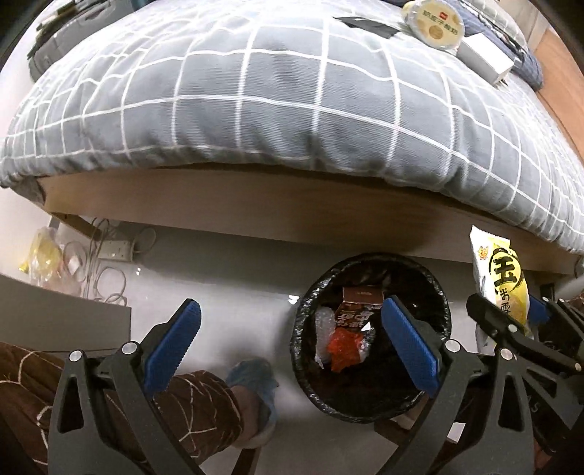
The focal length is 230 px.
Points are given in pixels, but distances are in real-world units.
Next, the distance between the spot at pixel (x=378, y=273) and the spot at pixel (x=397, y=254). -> about 5.4 centimeters
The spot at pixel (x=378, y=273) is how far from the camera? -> about 37.7 centimeters
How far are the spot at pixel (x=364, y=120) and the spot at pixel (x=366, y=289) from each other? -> about 36.9 centimeters
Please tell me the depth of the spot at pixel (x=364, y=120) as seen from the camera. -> about 11.4 centimeters
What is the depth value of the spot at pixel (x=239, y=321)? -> about 53.0 centimeters
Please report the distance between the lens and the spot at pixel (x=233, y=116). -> about 12.1 centimeters
